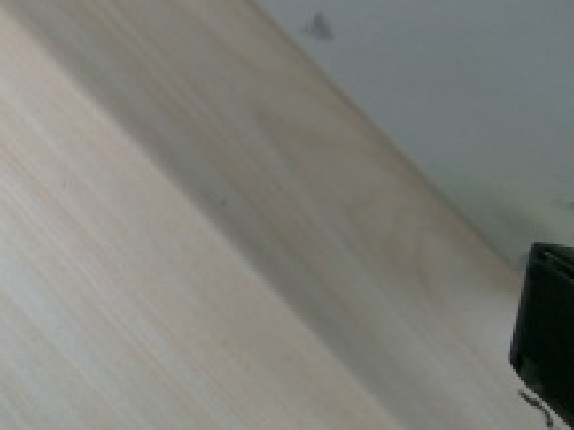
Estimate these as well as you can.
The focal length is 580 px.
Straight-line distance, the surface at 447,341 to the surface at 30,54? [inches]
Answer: 8.7 in.
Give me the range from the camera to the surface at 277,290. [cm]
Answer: 25.1 cm.
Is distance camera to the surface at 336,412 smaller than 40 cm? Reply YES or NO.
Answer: YES.
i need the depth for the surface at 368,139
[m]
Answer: 0.268 m.
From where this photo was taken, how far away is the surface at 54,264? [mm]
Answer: 233 mm.
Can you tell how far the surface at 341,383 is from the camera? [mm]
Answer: 251 mm.
